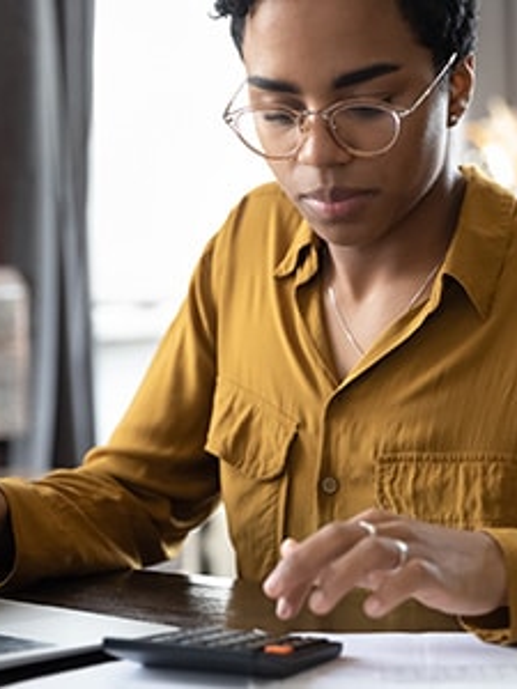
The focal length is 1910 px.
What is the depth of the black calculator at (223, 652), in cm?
123.0
